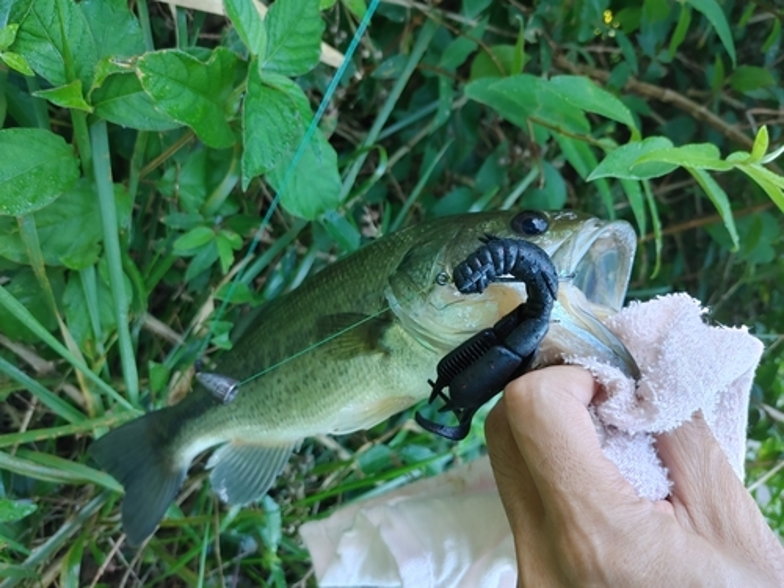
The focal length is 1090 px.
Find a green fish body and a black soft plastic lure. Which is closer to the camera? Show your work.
Green fish body: pixel (353, 353), depth: about 47.3 cm
Black soft plastic lure: pixel (496, 341), depth: about 38.0 cm
Depths: 38.0 < 47.3
Closer to the camera: black soft plastic lure
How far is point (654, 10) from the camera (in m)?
0.574
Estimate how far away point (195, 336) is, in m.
0.550
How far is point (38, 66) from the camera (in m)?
0.422
